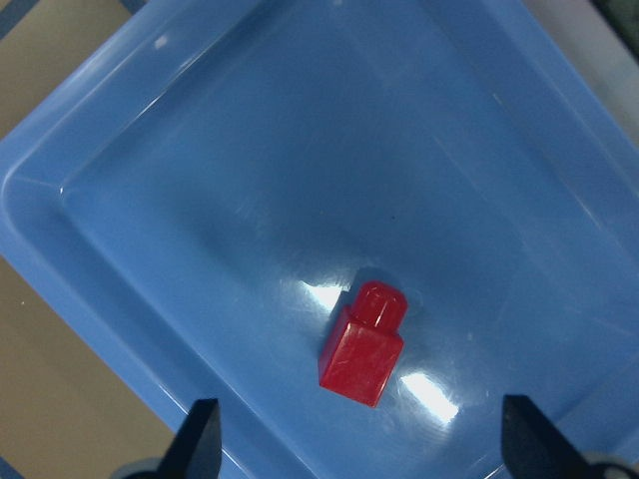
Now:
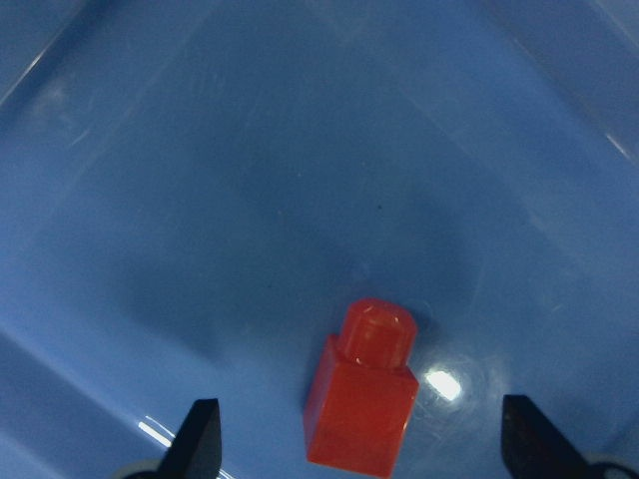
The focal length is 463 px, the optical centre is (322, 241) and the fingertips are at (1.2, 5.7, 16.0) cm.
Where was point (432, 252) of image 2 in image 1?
[428, 257]
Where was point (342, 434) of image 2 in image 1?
[346, 370]
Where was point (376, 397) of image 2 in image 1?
[373, 348]
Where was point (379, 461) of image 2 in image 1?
[369, 393]
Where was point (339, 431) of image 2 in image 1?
[344, 367]
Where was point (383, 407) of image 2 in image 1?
[377, 355]
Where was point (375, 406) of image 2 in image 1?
[371, 354]
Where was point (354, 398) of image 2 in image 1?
[357, 346]
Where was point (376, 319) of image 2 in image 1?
[380, 294]
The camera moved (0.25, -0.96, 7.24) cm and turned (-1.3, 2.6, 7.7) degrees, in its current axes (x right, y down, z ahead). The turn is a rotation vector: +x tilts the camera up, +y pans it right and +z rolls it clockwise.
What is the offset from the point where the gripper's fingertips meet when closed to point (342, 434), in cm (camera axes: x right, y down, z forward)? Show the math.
Match in image 1: (346, 370)
Lens distortion: small
Corrected for the turn = (346, 370) rotated by (1.3, -2.6, -7.7) degrees = (341, 356)
Parallax in y = 356 - 434 = -78 px
Pixels from centre = 356 - 241 = 115 px
Depth = (focal length * move down - pixels from centre * move ahead) / parallax = (463 * (-0.96) - 115 * 7.24) / (-78) = (-444.48 - 832.6) / (-78) = -1277.08 / (-78) = 16.4 cm
Right of the camera = (x - centre x) * depth / focal length = (342 - 322) * 16.4 / 463 = 0.7 cm
Down from the camera = (y - centre y) * depth / focal length = (434 - 241) * 16.4 / 463 = 6.8 cm
From the fingertips = (right, down, depth) - fingertips = (0.7, 6.8, 16.4) - (1.2, 5.7, 16.0) = (-0.5, 1.1, 0.4) cm
Would closing now pinch that exact spot? maybe
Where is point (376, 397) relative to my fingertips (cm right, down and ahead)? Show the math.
Match in image 1: (373, 348)
Lens distortion: small
Corrected for the turn = (373, 348) rotated by (1.3, -2.6, -7.7) degrees = (365, 330)
Parallax in y = 330 - 397 = -67 px
Pixels from centre = 330 - 241 = 89 px
Depth = (focal length * move down - pixels from centre * move ahead) / parallax = (463 * (-0.96) - 89 * 7.24) / (-67) = (-444.48 - 644.36) / (-67) = -1088.84 / (-67) = 16.3 cm
Right of the camera = (x - centre x) * depth / focal length = (376 - 322) * 16.3 / 463 = 1.9 cm
Down from the camera = (y - centre y) * depth / focal length = (397 - 241) * 16.3 / 463 = 5.5 cm
From the fingertips = (right, down, depth) - fingertips = (1.9, 5.5, 16.3) - (1.2, 5.7, 16.0) = (0.7, -0.2, 0.3) cm
Would closing now pinch that exact spot? yes
